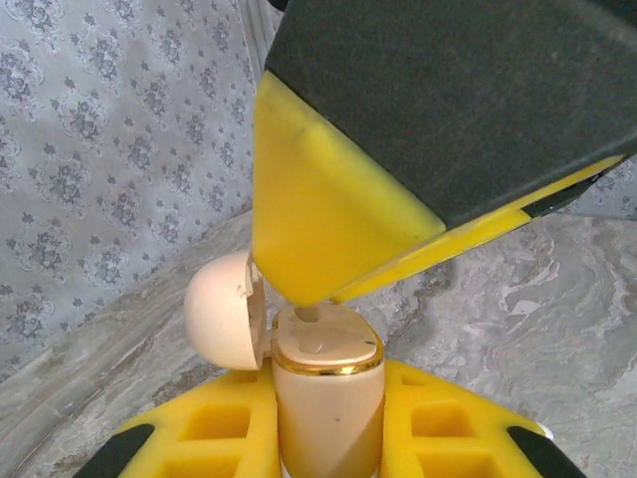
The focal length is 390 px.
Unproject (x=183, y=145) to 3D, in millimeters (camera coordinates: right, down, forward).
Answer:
(-219, -154, 643)

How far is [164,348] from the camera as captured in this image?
43.9 centimetres

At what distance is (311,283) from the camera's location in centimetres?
6.7

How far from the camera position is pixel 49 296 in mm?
486

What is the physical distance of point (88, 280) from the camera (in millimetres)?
527

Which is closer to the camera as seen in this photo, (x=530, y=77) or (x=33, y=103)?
(x=530, y=77)

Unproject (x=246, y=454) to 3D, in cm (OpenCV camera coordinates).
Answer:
(-1.1, 3.4, 6.1)

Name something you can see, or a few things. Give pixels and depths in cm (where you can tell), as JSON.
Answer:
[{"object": "charging case", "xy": [326, 382], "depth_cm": 6.8}, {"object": "pale stem", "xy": [310, 313]}]

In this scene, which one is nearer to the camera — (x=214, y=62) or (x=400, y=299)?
(x=400, y=299)

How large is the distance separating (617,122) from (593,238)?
57.5cm

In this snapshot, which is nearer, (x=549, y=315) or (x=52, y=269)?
(x=549, y=315)

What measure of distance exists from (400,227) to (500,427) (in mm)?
42

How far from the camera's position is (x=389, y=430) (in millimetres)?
66

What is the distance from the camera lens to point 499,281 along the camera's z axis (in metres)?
0.463

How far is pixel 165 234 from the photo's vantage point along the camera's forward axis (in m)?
0.631

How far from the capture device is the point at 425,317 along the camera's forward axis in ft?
1.404

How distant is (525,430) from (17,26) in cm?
58.0

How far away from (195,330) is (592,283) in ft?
1.636
